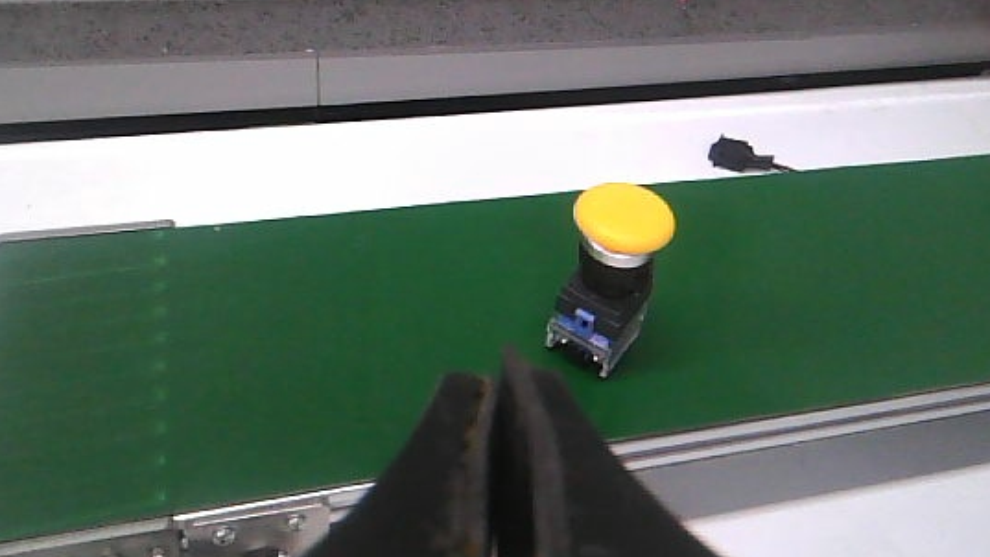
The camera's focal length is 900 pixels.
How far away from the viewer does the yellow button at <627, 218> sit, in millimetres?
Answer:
333
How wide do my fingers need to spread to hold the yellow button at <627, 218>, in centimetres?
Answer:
3.6
